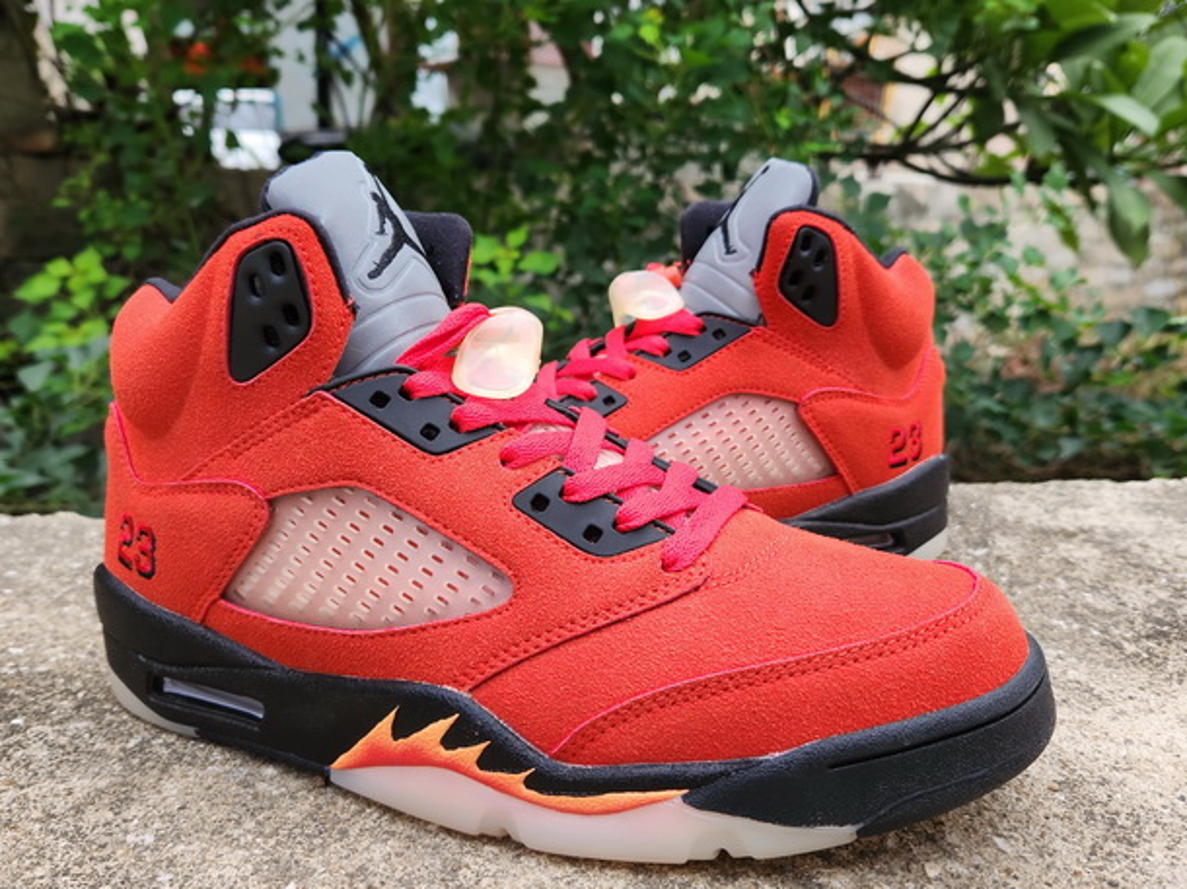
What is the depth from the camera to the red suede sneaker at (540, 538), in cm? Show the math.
Opposite edges: (139, 288), (918, 822)
Real size parallel to the image plane ≈ 28.1 cm
Size in the image = sqrt((918 - 139)^2 + (822 - 288)^2) = 944 px
Focal length ≈ 1030 px
Depth = focal length * real size / size in the image = 1030 * 28.1 / 944 = 30.7 cm
